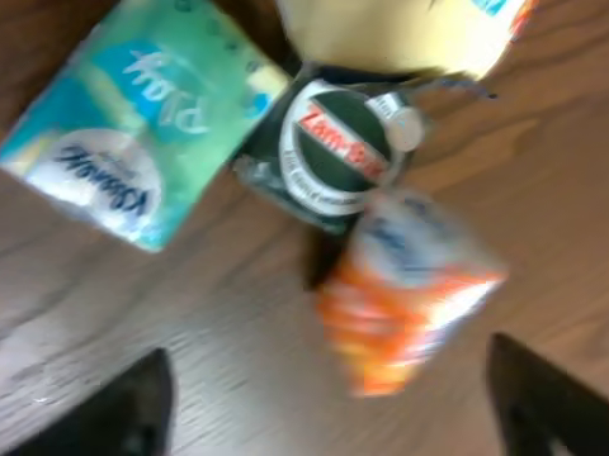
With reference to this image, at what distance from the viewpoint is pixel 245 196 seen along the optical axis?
173mm

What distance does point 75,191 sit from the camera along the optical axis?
0.394ft

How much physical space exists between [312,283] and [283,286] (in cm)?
1.5

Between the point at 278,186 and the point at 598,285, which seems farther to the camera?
the point at 598,285

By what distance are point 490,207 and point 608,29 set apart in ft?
0.413

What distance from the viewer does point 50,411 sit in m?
0.166

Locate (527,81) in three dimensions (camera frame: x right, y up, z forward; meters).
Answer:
(0.122, 0.080, 0.219)

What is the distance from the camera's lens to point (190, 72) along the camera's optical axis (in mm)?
121

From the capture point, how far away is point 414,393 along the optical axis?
26.1 cm

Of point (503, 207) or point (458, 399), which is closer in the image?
point (503, 207)

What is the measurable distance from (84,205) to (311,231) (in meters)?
0.097

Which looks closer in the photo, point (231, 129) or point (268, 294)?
point (231, 129)

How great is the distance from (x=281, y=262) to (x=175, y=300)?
4.8cm

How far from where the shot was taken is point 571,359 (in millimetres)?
337

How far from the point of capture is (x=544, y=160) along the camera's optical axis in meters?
0.245

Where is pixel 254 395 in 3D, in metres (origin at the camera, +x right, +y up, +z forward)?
(-0.025, -0.084, 0.207)

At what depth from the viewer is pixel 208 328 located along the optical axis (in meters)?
0.185

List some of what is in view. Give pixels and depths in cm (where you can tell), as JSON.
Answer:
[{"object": "green tin", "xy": [343, 151], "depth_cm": 15.6}, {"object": "orange packet", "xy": [406, 291]}]
